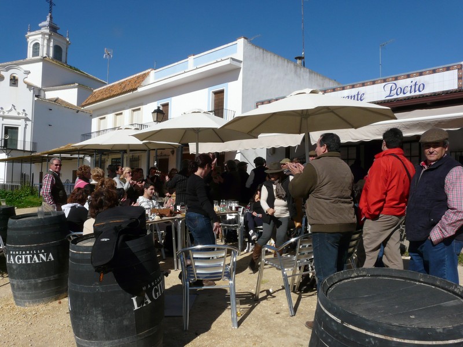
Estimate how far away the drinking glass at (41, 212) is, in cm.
400.0
